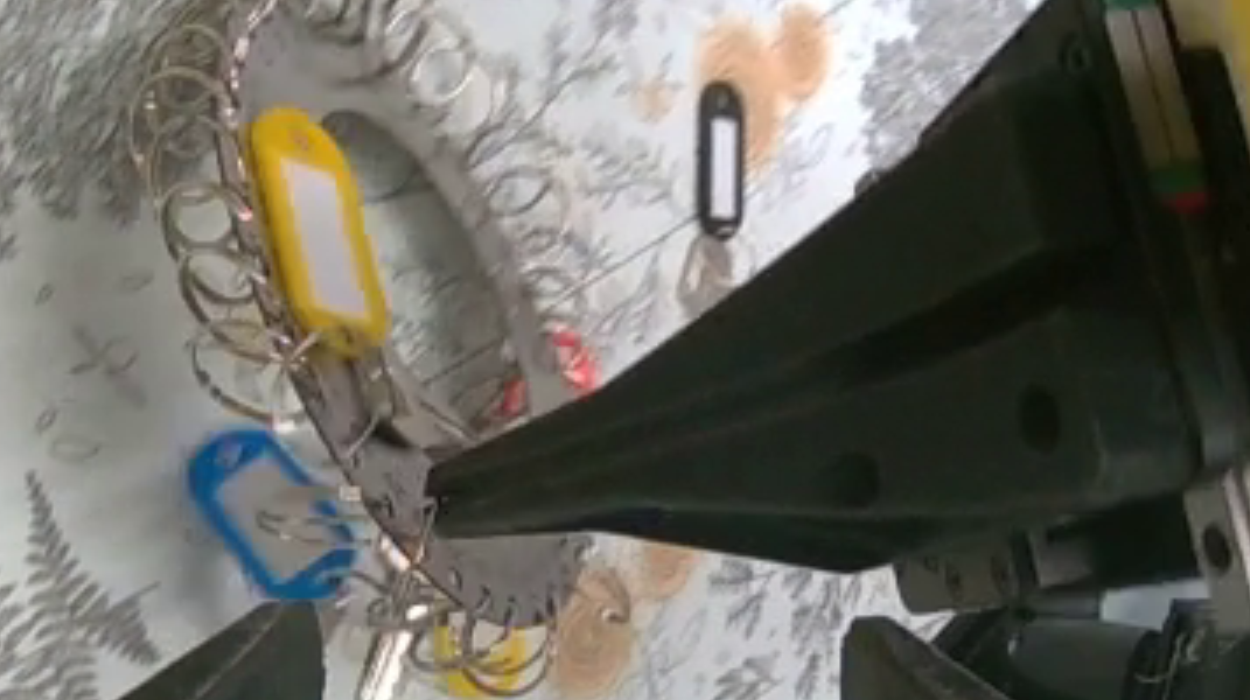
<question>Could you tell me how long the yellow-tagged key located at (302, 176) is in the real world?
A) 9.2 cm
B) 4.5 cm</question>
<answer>B</answer>
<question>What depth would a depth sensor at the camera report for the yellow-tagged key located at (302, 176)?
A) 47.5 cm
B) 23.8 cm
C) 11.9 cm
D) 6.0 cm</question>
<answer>B</answer>
